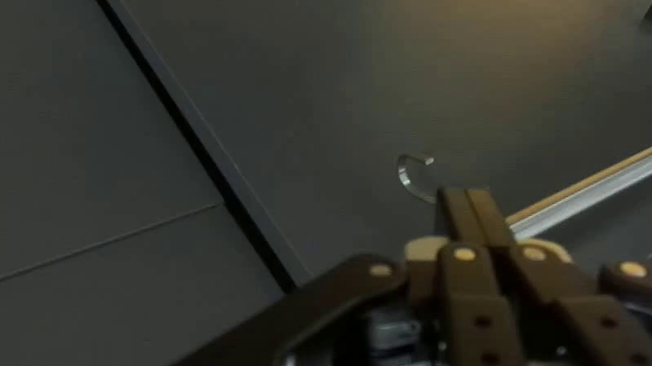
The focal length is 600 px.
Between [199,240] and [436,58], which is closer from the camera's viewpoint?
[199,240]

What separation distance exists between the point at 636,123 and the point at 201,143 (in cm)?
32.7

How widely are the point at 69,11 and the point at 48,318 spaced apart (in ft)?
0.855

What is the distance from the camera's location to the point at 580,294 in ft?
0.344

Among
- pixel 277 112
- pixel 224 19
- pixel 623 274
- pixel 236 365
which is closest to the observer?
pixel 236 365

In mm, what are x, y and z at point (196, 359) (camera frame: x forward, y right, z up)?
(96, -20, -28)

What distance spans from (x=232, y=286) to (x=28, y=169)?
13.8 cm

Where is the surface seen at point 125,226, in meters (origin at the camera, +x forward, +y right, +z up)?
(0.332, -0.109, -0.023)

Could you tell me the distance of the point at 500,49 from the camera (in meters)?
0.500

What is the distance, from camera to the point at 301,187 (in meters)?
0.356

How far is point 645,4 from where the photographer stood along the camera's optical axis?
681 millimetres

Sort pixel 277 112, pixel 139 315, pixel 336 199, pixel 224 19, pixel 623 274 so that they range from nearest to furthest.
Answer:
pixel 623 274
pixel 139 315
pixel 336 199
pixel 277 112
pixel 224 19

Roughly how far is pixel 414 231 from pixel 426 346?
22.1 centimetres

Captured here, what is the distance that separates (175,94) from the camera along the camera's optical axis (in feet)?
1.321

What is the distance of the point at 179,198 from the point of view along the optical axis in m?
0.352

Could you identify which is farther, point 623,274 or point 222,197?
point 222,197

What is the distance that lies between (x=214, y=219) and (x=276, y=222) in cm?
3.8

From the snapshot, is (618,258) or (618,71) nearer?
(618,258)

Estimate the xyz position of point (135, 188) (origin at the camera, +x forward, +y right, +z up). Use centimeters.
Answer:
(35.0, -11.0, -0.3)

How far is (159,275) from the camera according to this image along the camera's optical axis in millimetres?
315

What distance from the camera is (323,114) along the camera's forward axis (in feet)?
1.338

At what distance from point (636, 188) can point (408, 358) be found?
335 mm

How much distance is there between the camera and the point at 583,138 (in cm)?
42.9
